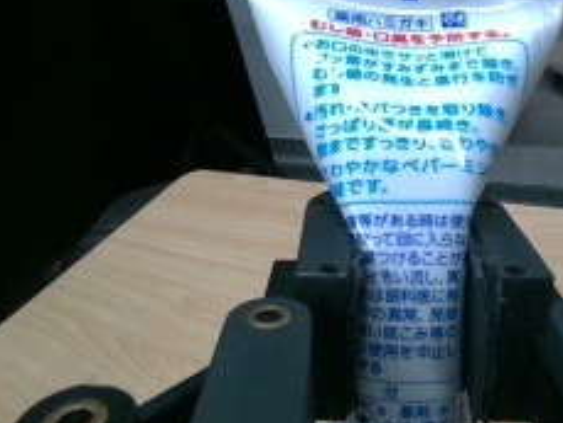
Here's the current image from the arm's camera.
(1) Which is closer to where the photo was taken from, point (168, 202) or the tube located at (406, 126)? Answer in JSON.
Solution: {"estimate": "tube located at (406, 126)"}
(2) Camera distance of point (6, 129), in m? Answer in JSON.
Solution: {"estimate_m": 0.904}
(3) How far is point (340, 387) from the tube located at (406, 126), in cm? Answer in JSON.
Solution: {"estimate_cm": 4.4}
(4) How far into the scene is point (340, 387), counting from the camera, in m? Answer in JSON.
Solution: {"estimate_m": 0.082}
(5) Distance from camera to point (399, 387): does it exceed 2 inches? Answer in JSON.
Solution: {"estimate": true}
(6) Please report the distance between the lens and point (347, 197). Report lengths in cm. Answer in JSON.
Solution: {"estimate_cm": 9.2}
